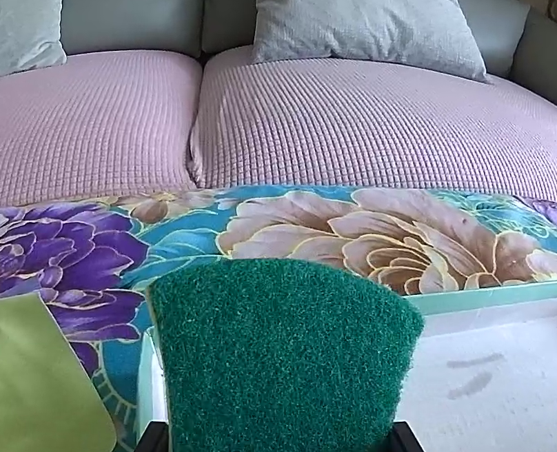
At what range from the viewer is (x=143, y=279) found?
0.228m

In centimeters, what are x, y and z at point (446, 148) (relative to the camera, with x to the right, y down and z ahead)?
(17.4, -8.8, 41.8)

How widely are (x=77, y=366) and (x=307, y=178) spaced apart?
0.865ft

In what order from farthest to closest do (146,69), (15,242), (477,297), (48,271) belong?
(146,69), (15,242), (48,271), (477,297)

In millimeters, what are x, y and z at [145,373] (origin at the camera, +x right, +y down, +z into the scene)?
(-52, 55, 150)

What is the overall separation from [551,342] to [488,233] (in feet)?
0.350

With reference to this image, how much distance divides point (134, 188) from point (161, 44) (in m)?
0.549

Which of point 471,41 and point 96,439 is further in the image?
point 471,41

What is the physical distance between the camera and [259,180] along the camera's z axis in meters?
0.372

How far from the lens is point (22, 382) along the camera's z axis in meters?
0.142

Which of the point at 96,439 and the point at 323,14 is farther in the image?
the point at 323,14

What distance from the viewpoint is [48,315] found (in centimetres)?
15.5

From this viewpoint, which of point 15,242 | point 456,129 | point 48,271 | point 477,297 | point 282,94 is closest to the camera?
point 477,297

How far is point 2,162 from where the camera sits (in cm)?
34.8

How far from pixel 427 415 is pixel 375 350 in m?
0.094

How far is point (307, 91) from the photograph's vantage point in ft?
1.648

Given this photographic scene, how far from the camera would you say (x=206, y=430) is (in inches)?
3.41

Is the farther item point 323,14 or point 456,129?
point 323,14

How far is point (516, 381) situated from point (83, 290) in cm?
24.1

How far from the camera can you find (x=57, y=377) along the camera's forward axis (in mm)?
146

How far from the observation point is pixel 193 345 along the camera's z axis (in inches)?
3.61

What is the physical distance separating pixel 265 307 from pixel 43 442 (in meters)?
0.113

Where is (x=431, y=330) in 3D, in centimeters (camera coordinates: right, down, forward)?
(7.8, 5.1, 20.1)
